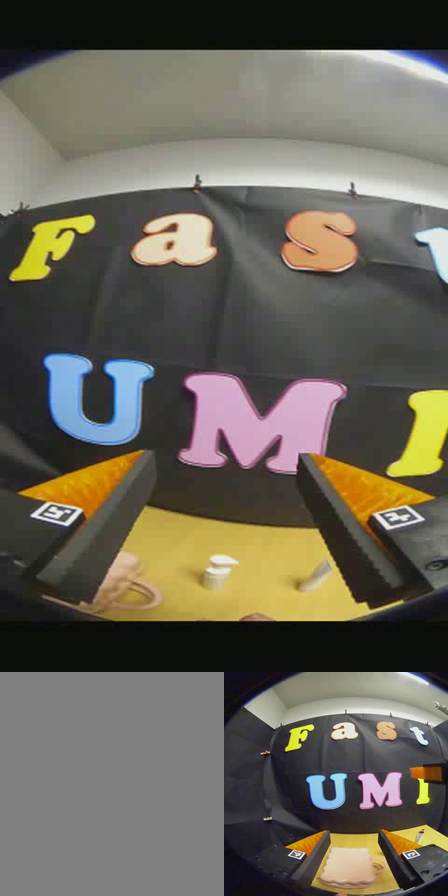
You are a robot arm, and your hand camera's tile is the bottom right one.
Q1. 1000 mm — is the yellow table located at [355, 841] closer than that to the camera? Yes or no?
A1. Yes.

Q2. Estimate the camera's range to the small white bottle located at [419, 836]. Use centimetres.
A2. 33.5 cm.

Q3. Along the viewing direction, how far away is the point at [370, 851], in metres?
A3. 0.489 m.

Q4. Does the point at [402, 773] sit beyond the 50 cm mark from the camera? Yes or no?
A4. Yes.

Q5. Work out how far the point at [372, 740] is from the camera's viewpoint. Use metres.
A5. 0.710 m.

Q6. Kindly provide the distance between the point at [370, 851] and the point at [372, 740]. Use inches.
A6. 36.9 in.

